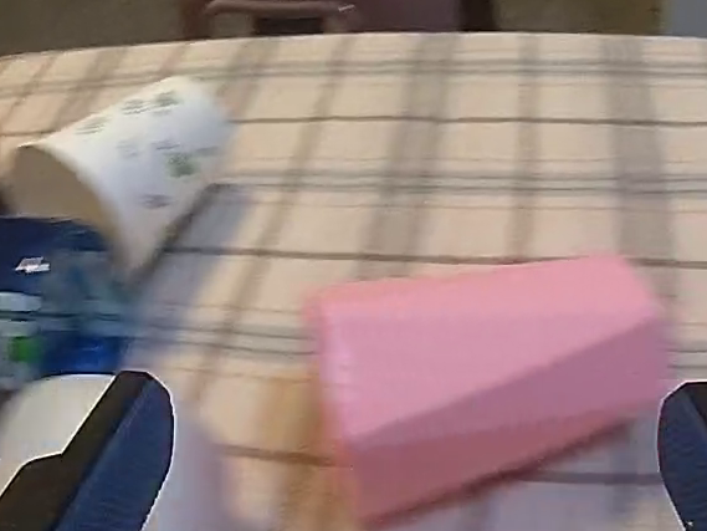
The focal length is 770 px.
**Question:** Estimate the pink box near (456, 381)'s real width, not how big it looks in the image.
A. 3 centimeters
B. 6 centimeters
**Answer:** B. 6 centimeters

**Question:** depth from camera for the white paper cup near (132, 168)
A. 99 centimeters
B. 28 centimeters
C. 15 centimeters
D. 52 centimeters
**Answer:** B. 28 centimeters

